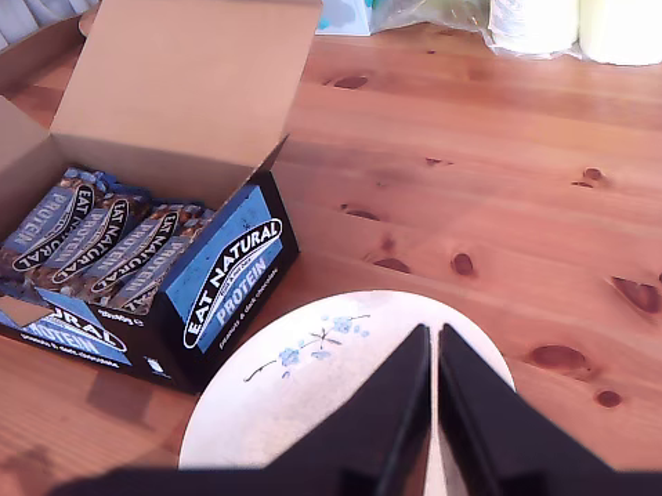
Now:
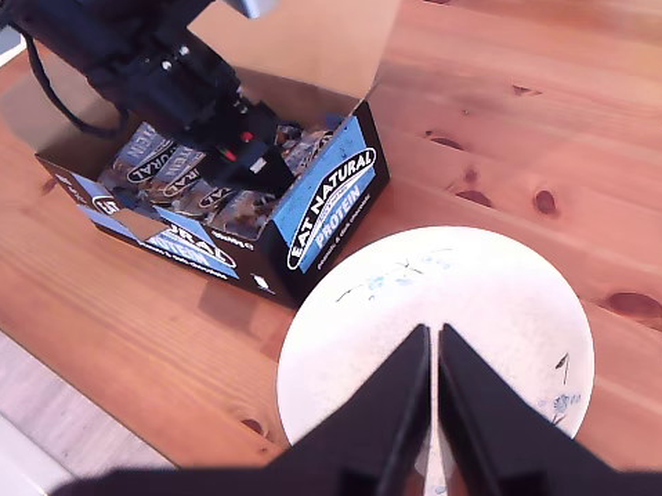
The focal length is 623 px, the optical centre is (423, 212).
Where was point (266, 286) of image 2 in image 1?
[160, 370]
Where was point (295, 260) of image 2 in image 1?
[192, 338]
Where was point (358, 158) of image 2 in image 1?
[263, 229]
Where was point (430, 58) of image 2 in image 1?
[343, 137]
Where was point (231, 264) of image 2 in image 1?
[122, 348]
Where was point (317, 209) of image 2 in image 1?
[217, 282]
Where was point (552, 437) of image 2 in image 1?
on the gripper
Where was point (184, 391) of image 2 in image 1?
out of view
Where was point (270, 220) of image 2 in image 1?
[161, 292]
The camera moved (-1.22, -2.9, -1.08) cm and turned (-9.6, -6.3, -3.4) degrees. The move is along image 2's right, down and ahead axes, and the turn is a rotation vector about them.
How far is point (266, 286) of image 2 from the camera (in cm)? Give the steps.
Match in image 1: (160, 370)
Lens distortion: small
With the camera's turn undone = (160, 370) rotated by (9.6, 6.3, 3.4) degrees = (238, 246)
Parallax in y = 246 − 286 = -40 px
Pixels from centre = 246 − 212 = 34 px
Depth = (focal length × move down − pixels from centre × move ahead) ÷ parallax = (623 × (-2.9) − 34 × (-1.08)) ÷ (-40) = (-1806.7 − (-36.72)) ÷ (-40) = -1769.98 ÷ (-40) = 44.2 cm
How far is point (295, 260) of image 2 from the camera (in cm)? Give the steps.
Match in image 1: (192, 338)
Lens distortion: small
With the camera's turn undone = (192, 338) rotated by (9.6, 6.3, 3.4) degrees = (267, 218)
Parallax in y = 218 − 260 = -42 px
Pixels from centre = 218 − 212 = 6 px
Depth = (focal length × move down − pixels from centre × move ahead) ÷ parallax = (623 × (-2.9) − 6 × (-1.08)) ÷ (-42) = (-1806.7 − (-6.48)) ÷ (-42) = -1800.22 ÷ (-42) = 42.9 cm
